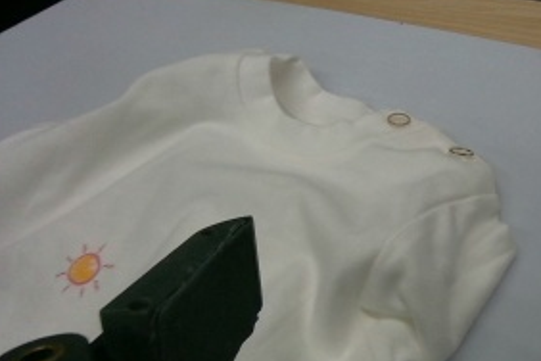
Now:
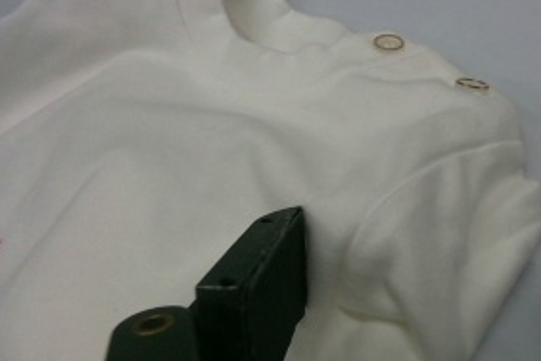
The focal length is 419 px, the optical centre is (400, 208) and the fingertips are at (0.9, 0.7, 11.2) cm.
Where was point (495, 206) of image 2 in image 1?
[476, 241]
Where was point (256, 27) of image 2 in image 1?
[296, 105]
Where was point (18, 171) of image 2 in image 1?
[123, 215]
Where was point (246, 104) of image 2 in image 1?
[293, 166]
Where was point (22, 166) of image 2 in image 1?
[126, 210]
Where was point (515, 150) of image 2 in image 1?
[491, 201]
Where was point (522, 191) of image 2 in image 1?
[496, 231]
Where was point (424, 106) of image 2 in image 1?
[425, 168]
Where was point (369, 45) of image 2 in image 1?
[384, 121]
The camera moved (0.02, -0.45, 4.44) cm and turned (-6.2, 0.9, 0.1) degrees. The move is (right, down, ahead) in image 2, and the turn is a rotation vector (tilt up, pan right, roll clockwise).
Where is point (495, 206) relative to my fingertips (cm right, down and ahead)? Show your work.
Match in image 1: (476, 241)
Lens distortion: small
With the camera's turn undone = (476, 241) rotated by (6.2, -0.9, -0.1) degrees = (469, 195)
Disparity in x = 469 - 495 = -26 px
Pixels from centre = 469 - 400 = 69 px
Depth = (focal length * move right - pixels from centre * move ahead) / disparity = (419 * 0.02 - 69 * 4.44) / (-26) = (8.38 - 306.36) / (-26) = -297.98 / (-26) = 11.5 cm
Right of the camera = (x - centre x) * depth / focal length = (495 - 400) * 11.5 / 419 = 2.6 cm
Down from the camera = (y - centre y) * depth / focal length = (206 - 208) * 11.5 / 419 = -0.1 cm
Offset = (right, down, depth) - fingertips = (2.6, -0.1, 11.5) - (0.9, 0.7, 11.2) = (1.7, -0.8, 0.3) cm
Would the fingertips close on that exact spot? yes
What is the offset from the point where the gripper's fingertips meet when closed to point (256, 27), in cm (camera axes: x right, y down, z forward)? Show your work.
Match in image 1: (296, 105)
Lens distortion: small
With the camera's turn undone = (296, 105) rotated by (6.2, -0.9, -0.1) degrees = (285, 55)
Disparity in x = 285 - 256 = 29 px
Pixels from centre = 285 - 400 = -115 px
Depth = (focal length * move right - pixels from centre * move ahead) / disparity = (419 * 0.02 - (-115) * 4.44) / 29 = (8.38 - (-510.6)) / 29 = 518.98 / 29 = 17.9 cm
Right of the camera = (x - centre x) * depth / focal length = (256 - 400) * 17.9 / 419 = -6.2 cm
Down from the camera = (y - centre y) * depth / focal length = (27 - 208) * 17.9 / 419 = -7.7 cm
Offset = (right, down, depth) - fingertips = (-6.2, -7.7, 17.9) - (0.9, 0.7, 11.2) = (-7.1, -8.4, 6.7) cm
Would the fingertips close on that exact spot? no
